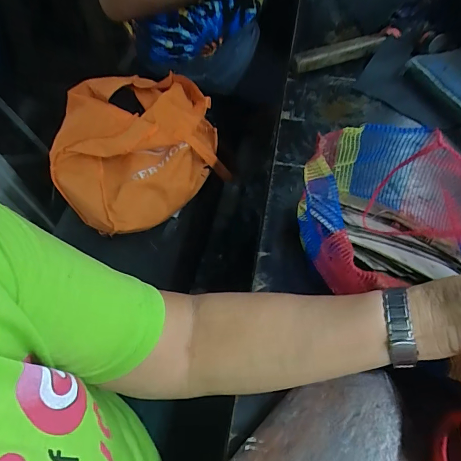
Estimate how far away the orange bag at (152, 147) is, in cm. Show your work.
Opposite edges: (50, 174), (230, 174)
True span ~ 34.7 cm
Span in pixels = 230 - 50 = 180 px
Focal length ~ 370 px
Depth = focal length * true span / span in pixels = 370 * 34.7 / 180 = 71.3 cm
